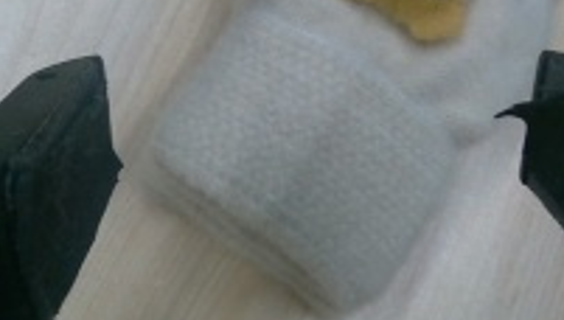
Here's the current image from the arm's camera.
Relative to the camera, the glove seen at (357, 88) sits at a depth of 6.0 inches.
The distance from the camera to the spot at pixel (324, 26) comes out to 6.1 inches.
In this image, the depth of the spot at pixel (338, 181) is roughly 5.9 inches.
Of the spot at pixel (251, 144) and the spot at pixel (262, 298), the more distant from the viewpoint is the spot at pixel (262, 298).
